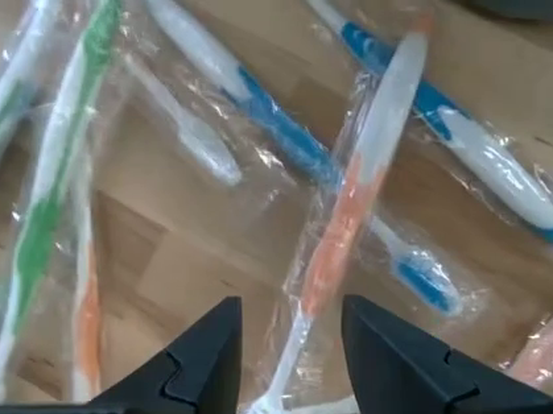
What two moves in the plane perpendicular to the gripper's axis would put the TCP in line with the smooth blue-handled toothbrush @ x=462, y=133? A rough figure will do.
Move the gripper 6 centimeters to the right and 4 centimeters up.

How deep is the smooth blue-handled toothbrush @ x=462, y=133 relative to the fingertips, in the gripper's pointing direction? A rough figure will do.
7 centimeters along the approach axis.

